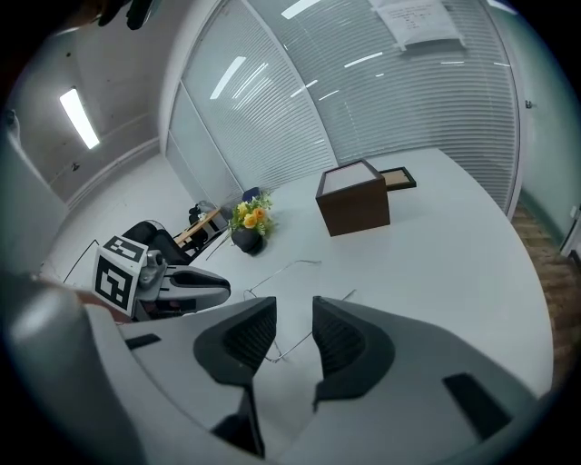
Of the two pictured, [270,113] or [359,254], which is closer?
[359,254]

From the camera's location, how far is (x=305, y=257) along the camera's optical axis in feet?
0.926

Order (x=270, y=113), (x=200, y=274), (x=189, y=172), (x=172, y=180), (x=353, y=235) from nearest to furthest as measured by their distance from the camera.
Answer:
(x=200, y=274), (x=353, y=235), (x=270, y=113), (x=189, y=172), (x=172, y=180)

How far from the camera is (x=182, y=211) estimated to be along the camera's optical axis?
2.614 m

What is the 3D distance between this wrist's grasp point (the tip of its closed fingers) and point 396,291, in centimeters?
15.0

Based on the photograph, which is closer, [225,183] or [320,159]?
[320,159]

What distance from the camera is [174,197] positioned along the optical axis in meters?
2.483

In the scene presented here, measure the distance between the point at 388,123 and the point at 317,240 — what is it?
2.358 ft

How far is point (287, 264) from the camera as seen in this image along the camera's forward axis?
289mm

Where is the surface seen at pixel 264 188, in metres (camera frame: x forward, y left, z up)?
(1.278, 0.276, 0.408)

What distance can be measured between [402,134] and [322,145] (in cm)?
44.9

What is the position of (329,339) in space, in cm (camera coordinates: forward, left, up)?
(8.0, -2.6, -7.6)

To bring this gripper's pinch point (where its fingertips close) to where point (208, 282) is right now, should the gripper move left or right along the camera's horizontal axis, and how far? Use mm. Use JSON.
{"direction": "left", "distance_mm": 135}

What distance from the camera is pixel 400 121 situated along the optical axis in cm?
45.6

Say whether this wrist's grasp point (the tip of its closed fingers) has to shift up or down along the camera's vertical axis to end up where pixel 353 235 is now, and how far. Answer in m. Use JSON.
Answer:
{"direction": "up", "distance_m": 0.043}

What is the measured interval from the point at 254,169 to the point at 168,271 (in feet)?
3.949

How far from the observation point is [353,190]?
22.3 cm

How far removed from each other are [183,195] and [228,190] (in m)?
1.906

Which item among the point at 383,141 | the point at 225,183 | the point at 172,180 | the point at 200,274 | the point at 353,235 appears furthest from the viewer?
the point at 172,180

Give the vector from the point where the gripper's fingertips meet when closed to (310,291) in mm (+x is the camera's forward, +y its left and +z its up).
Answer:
(107, -34, -46)

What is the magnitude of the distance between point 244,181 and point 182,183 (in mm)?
2397

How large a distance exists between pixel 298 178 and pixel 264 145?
373 millimetres

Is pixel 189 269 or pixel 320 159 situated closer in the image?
pixel 189 269

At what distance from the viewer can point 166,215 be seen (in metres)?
2.396

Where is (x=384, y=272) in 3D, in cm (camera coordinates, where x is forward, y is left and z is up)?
(17.6, -13.4, -6.2)

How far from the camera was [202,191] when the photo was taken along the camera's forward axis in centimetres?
215.2

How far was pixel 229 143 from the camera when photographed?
112.3 centimetres
